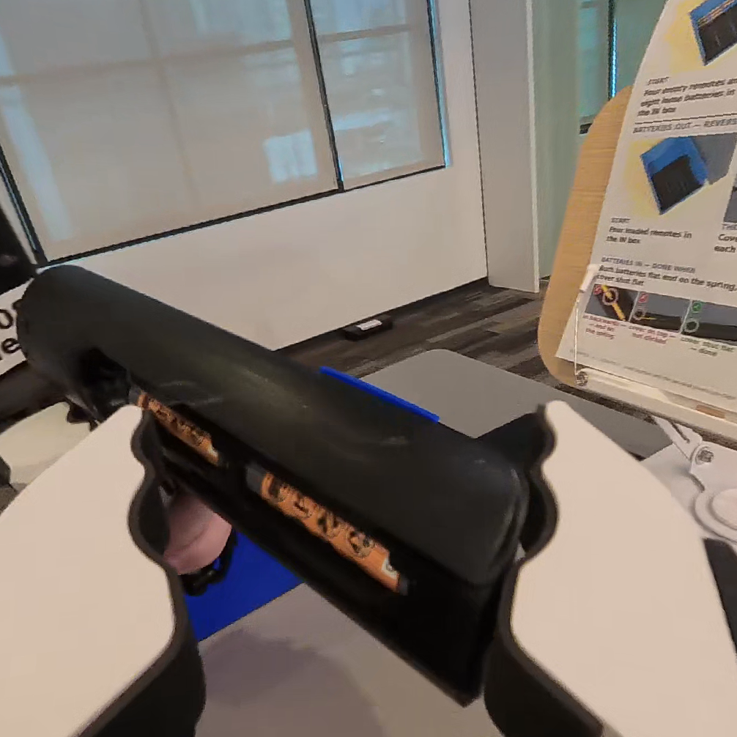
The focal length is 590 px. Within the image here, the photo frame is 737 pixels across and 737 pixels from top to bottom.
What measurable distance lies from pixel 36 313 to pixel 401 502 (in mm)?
134

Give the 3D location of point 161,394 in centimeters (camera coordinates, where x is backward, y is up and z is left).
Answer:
(-12.8, -0.7, 4.6)

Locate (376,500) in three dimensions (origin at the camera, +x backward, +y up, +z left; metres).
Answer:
(-0.092, -0.022, -0.001)

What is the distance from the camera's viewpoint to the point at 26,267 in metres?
0.242

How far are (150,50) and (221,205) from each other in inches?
27.16

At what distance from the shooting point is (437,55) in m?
3.422

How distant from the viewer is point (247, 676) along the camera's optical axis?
424mm

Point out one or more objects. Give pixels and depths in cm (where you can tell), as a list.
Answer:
- remote (331, 416): 10.6 cm
- blue box (239, 584)
- grey table (331, 683): 40.7 cm

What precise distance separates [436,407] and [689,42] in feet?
1.501

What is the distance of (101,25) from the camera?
8.630 ft

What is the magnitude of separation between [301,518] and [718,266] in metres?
0.413

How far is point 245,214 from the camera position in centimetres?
309.0

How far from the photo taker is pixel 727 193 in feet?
1.369

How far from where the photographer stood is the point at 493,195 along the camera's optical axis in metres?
3.677

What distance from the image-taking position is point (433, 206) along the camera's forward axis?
3.608 m
